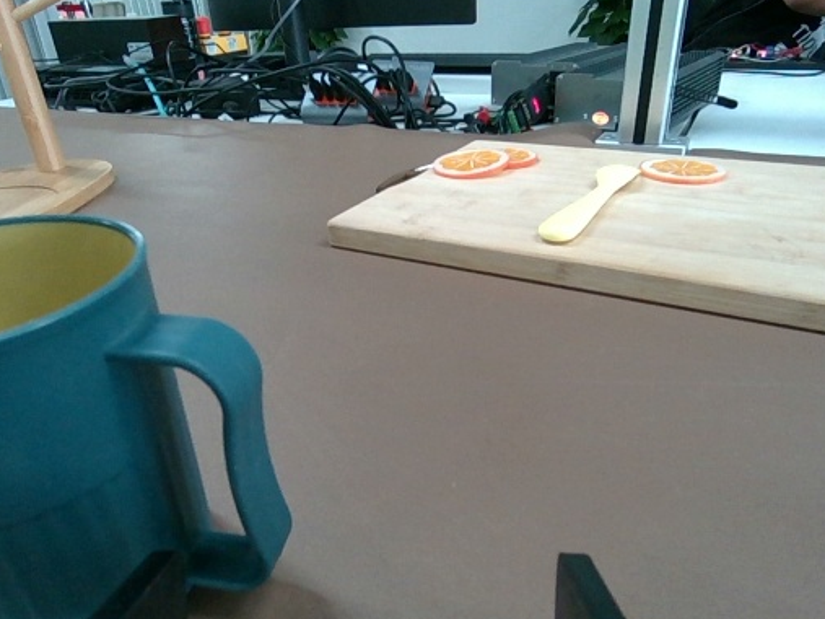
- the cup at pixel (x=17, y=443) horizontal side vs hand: left
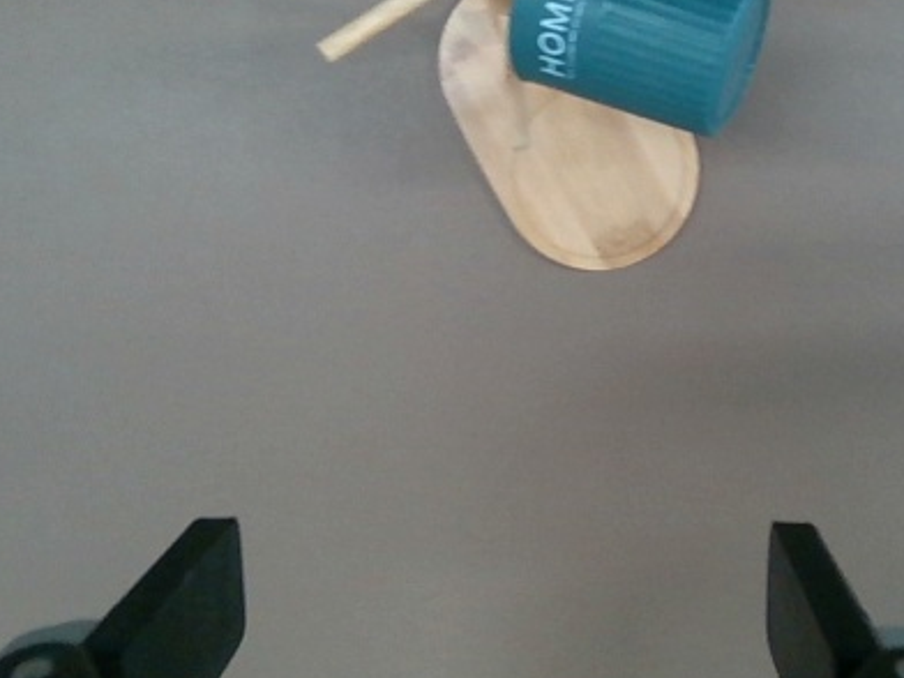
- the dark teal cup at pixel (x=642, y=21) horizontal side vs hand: right
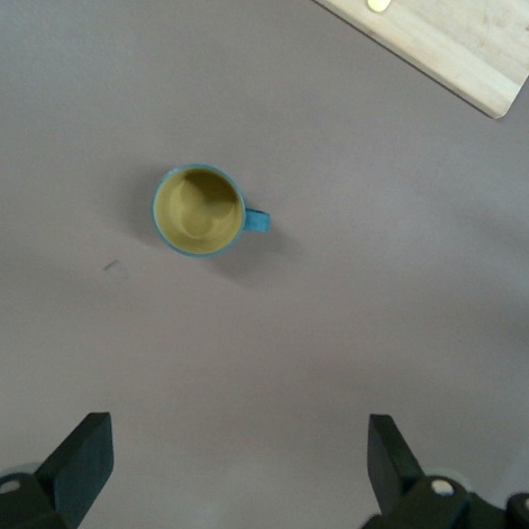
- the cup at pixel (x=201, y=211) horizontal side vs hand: left
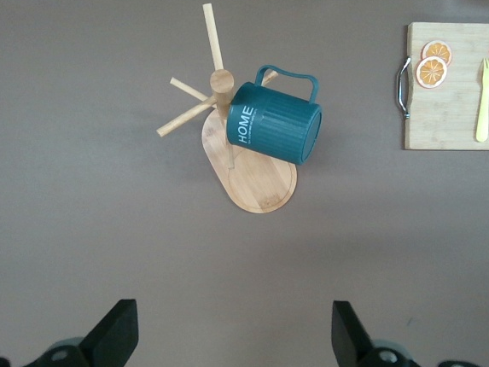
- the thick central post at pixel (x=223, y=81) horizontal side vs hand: left
